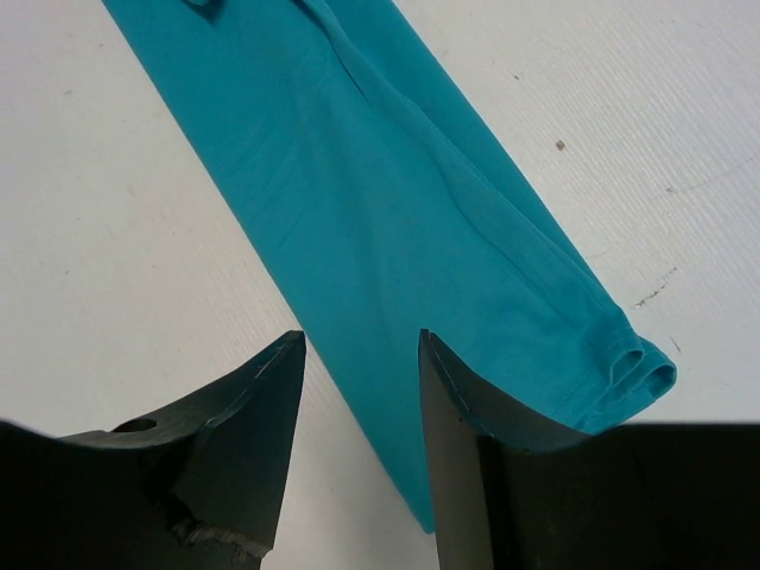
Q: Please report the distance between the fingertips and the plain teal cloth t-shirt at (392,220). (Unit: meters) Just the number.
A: 0.17
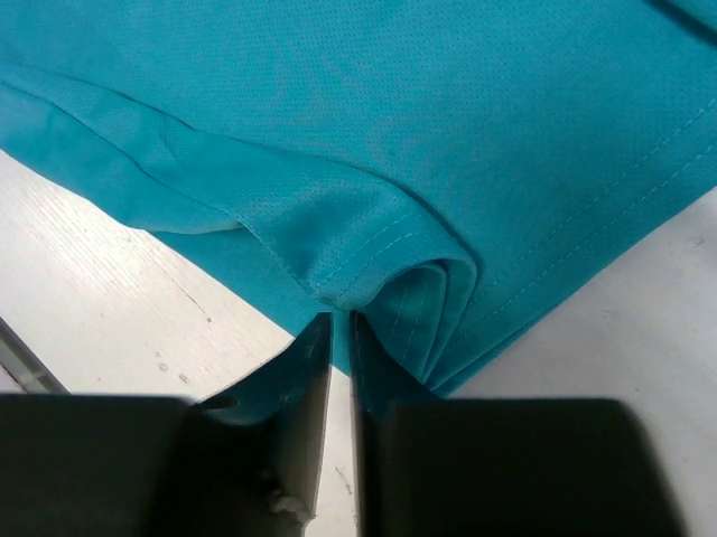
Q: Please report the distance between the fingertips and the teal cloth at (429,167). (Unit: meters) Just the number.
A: 0.06
